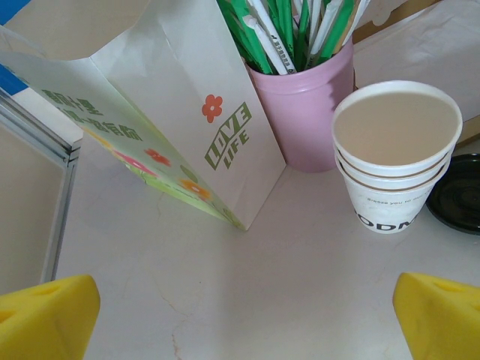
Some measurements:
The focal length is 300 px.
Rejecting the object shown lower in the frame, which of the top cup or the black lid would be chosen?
the top cup

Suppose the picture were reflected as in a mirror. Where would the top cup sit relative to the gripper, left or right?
left

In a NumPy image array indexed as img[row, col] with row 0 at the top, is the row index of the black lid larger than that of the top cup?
yes

